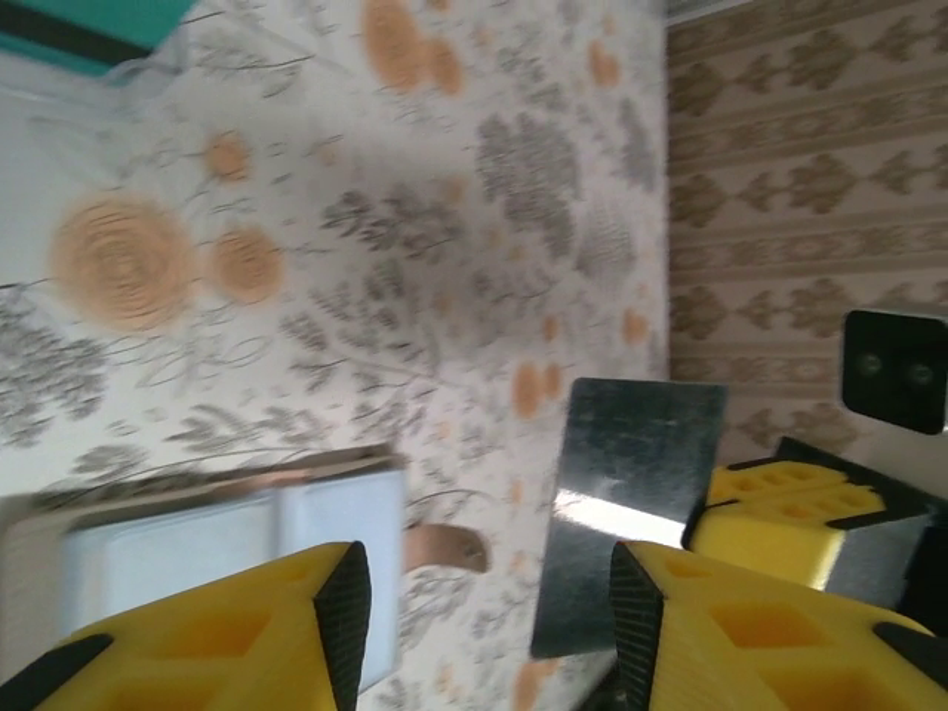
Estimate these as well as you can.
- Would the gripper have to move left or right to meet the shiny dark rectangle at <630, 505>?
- right
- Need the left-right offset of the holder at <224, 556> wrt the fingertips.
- left: 8.8 cm
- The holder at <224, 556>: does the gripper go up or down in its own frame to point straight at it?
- down
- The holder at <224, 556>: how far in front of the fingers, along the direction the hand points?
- 7.4 cm
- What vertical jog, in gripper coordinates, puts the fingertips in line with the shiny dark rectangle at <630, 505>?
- down: 3.9 cm
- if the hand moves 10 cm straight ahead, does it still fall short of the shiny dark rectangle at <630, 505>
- no
